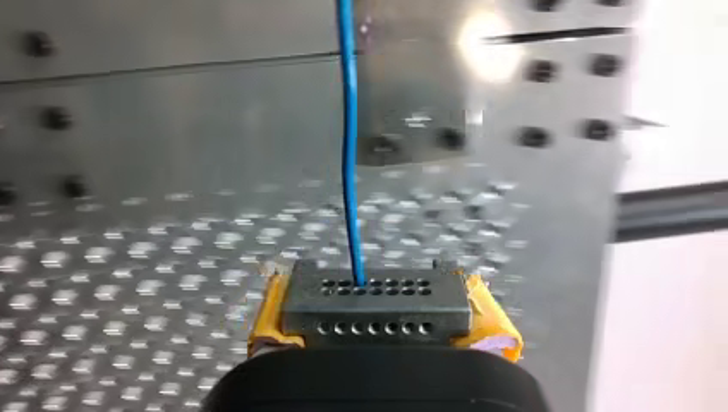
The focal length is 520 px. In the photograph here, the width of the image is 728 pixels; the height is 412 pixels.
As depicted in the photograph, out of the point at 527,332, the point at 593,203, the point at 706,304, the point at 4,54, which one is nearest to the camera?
the point at 4,54

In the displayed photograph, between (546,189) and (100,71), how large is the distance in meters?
0.209

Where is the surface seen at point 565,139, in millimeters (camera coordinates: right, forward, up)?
(95, 246, 38)

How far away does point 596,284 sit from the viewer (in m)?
0.276

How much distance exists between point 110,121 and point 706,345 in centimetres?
38.1

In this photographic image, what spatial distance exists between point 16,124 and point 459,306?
0.211 meters

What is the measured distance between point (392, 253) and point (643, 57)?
0.161 meters

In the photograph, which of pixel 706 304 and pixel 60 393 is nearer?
pixel 60 393

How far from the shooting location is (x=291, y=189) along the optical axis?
24.3cm

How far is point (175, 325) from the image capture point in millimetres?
262

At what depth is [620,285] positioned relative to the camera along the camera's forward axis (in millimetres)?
317

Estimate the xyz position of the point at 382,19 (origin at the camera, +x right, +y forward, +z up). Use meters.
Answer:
(0.007, 0.217, 0.084)

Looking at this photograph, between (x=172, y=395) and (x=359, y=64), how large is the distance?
0.196 m

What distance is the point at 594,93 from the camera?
239mm

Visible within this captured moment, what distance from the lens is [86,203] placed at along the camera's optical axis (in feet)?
0.773

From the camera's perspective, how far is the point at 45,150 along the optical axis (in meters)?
0.226

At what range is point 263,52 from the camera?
221 millimetres

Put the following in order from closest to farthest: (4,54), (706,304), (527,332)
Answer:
(4,54) → (527,332) → (706,304)

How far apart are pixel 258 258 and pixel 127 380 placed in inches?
3.83

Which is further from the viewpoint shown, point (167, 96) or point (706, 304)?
point (706, 304)

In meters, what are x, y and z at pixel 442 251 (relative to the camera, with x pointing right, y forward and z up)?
(0.038, 0.261, -0.016)

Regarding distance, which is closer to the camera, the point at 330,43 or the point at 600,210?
the point at 330,43

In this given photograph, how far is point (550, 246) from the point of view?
26.5 cm
